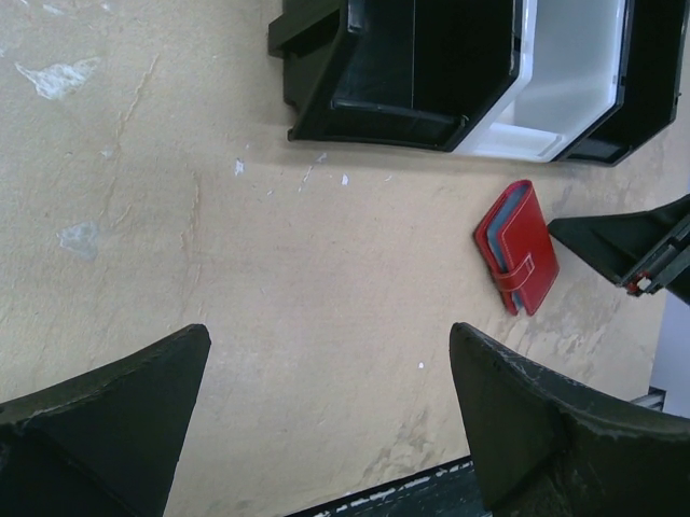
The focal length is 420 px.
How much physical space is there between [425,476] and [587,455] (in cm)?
33.8

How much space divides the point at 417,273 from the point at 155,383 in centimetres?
24.1

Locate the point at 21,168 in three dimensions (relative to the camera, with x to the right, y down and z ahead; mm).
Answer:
(-141, -40, 177)

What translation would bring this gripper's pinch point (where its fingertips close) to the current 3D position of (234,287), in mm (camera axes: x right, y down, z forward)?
(-58, -11, 92)

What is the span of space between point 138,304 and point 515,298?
1.020ft

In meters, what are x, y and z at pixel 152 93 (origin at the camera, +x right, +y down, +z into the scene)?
(-0.096, -0.082, 0.202)

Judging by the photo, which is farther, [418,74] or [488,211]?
[488,211]

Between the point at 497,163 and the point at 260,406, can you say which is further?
the point at 497,163

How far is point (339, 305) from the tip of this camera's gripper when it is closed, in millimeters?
137

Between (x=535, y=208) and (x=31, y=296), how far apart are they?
0.366 metres

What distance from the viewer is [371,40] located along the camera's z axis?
0.874ft

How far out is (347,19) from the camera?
0.171m

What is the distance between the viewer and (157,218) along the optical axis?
8.32 inches

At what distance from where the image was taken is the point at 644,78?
0.382 metres

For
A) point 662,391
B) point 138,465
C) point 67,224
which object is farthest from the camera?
point 662,391

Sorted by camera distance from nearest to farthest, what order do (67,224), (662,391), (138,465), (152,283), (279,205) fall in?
(138,465)
(67,224)
(152,283)
(279,205)
(662,391)

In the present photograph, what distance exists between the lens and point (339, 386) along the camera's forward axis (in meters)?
0.295

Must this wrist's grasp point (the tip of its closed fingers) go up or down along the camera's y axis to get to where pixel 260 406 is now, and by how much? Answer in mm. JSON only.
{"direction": "down", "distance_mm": 65}

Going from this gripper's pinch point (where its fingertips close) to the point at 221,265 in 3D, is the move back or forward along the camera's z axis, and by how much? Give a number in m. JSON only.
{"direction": "forward", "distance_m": 0.086}

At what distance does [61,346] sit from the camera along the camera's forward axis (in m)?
0.195

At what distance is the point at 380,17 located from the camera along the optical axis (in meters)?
0.268

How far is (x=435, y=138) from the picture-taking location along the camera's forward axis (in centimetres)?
26.6

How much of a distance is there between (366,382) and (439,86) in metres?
0.214

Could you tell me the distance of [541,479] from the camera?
0.264 ft

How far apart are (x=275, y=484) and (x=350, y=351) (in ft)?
0.328

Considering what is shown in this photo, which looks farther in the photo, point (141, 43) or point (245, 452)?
point (245, 452)

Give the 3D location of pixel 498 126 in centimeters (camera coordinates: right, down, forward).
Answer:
(10.1, -9.3, 28.5)
